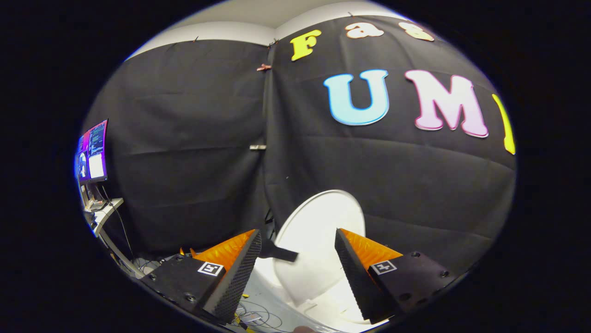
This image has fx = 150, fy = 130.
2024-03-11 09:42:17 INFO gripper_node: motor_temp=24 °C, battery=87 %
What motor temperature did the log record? 24 °C
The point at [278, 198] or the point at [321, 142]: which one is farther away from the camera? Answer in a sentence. Between the point at [278, 198] and the point at [321, 142], the object deeper in the scene is the point at [278, 198].
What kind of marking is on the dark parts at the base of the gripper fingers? Each one has a small square black-and-white marker on it.
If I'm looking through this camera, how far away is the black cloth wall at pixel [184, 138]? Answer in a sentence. The picture puts the black cloth wall at pixel [184, 138] at a depth of 62.6cm.
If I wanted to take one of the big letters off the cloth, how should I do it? Peel it off gently by the edges
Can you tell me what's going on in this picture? A fisheye view shows two gripper fingers in front of a round white object, with black cloth hung behind it and colourful letters on the cloth.
